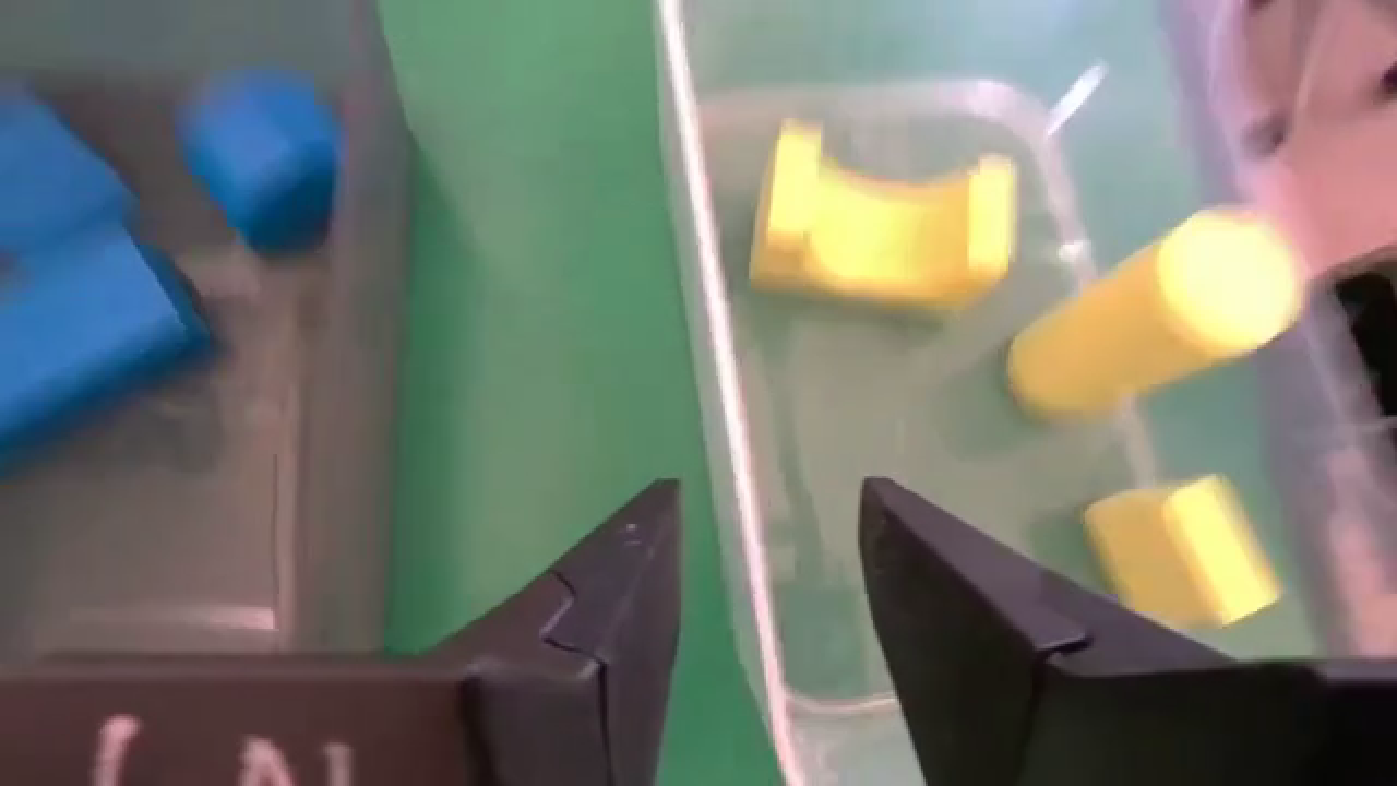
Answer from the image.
Which way, right or left, should the blue block seen at [258, 129] be shifted to be centred horizontally in the image?
right
Give the horizontal direction the yellow cylinder has to move in to be centred in the image.
left
If the yellow arch block seen at [900, 243] were picked up and set down at the blue block seen at [258, 129], which way would it have moved across the image: left or right?
left
